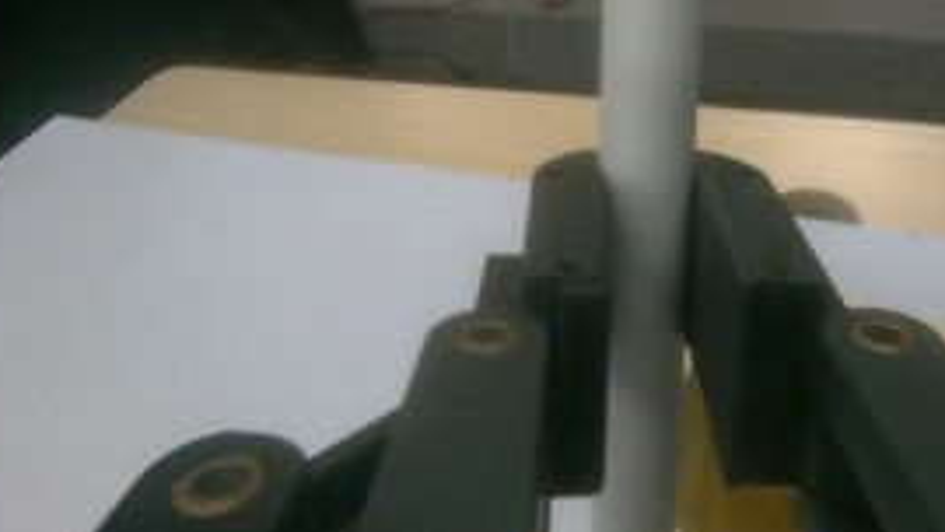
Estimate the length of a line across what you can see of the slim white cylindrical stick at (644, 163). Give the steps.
True span ≈ 1.0 cm
Opposite edges: (603, 163), (691, 165)
Apparent span = √((691 − 603)² + (165 − 163)²) = 88 px
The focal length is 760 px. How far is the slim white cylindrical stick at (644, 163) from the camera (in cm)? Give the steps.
Distance = focal length × true span ÷ apparent span = 760 × 1.0 ÷ 88 = 8.6 cm
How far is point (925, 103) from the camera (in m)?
1.38
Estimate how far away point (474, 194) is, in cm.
40.8
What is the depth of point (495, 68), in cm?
172.7
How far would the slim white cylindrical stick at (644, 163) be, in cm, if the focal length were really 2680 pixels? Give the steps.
Distance = focal length × true span ÷ apparent span = 2680 × 1.0 ÷ 88 = 30.5 cm
